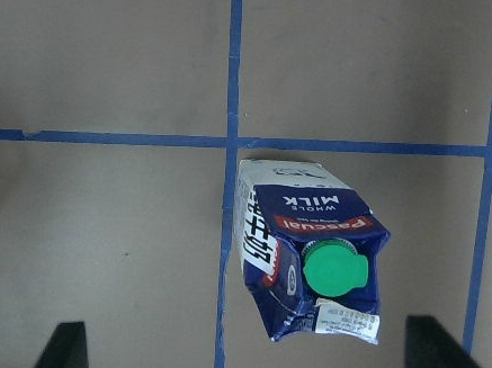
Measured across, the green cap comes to 3 centimetres.
